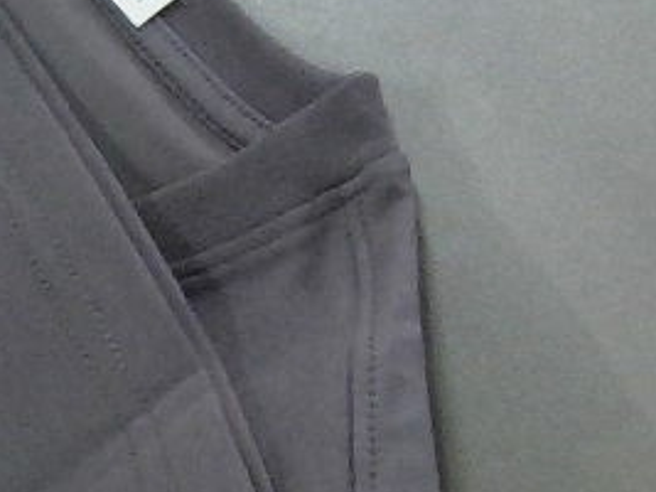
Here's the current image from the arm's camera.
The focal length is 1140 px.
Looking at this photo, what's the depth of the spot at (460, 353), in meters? The spot at (460, 353) sits about 0.232 meters away.
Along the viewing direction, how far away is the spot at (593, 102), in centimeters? Roughly 23.6 centimeters from the viewpoint.
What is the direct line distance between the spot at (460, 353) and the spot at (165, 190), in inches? Looks like 2.8 inches.
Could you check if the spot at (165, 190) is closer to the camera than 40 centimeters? yes
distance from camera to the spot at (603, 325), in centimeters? Its depth is about 22.8 centimeters.
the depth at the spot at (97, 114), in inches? 9.9 inches, roughly.
